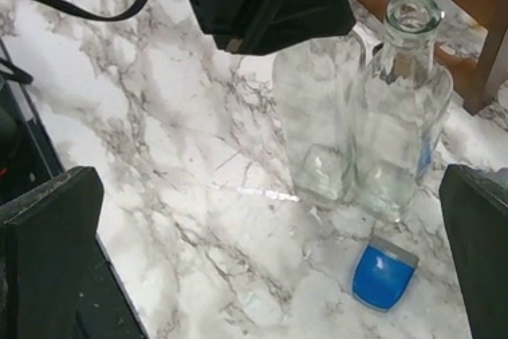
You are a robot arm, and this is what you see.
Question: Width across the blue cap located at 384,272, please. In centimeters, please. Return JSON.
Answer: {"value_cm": 4.4}

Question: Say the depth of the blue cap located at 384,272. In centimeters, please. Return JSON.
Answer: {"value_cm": 47.2}

